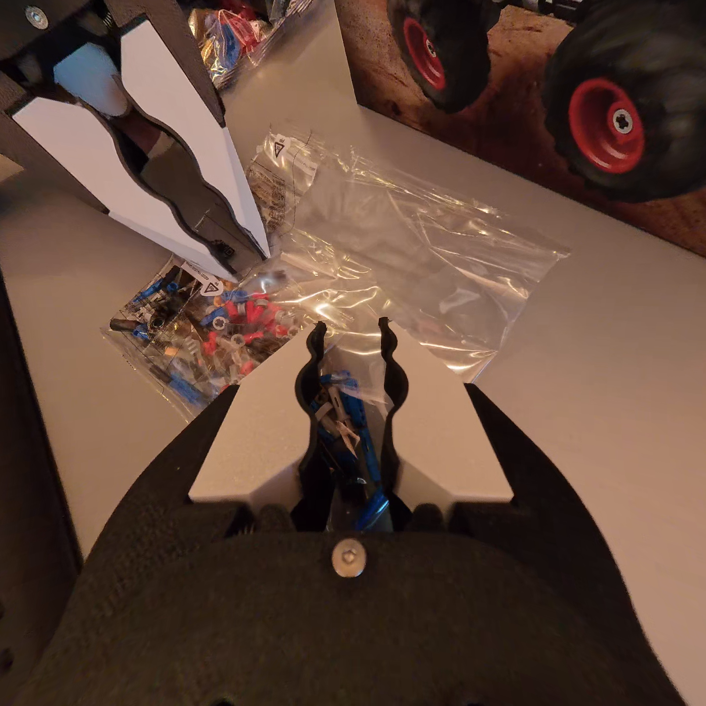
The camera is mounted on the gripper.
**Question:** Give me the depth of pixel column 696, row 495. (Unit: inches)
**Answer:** 4.3 inches.

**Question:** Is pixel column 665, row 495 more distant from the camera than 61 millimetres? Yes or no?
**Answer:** Yes.

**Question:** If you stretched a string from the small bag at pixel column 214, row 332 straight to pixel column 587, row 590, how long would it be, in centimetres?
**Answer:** 18.2 centimetres.

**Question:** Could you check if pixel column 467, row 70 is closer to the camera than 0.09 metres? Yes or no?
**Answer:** No.

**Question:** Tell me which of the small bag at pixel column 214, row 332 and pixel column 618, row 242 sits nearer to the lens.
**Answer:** Pixel column 618, row 242.

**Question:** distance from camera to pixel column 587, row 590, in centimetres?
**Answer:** 4.9 centimetres.

